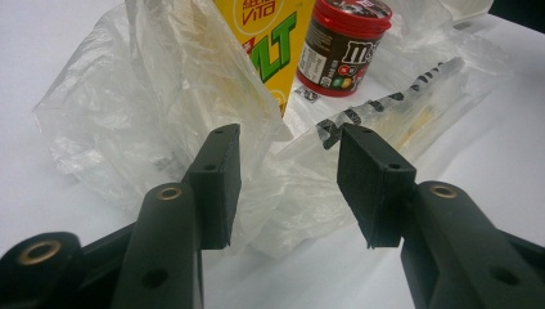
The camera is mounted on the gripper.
Query: In the actual world, pixel (x=482, y=283) is how far from pixel (x=453, y=41) in inches? Reply in plain English.
Result: Straight line: 11.1in.
Query: Distance of pixel (x=390, y=159) from the lens in inches? Reply in plain English.
Result: Roughly 3.1in.
Query: Depth reading at pixel (x=482, y=283) in inches? Reply in plain English.
Result: Roughly 1.8in.
Query: How far is pixel (x=99, y=164) from where the picture was taken in inches? Reply in plain English.
Result: The depth is 6.3in.
Query: How do pixel (x=391, y=66) and pixel (x=462, y=58) compare, which is closer to the camera? Reply in plain English.
Result: Should be pixel (x=462, y=58).
Query: What is the Euclidean distance between pixel (x=391, y=66) and pixel (x=440, y=102) in inches? Reply in plain English.
Result: Close to 3.7in.
Query: Along the viewing direction, how far away is pixel (x=440, y=102) in inches? Reply in plain English.
Result: That's 7.8in.
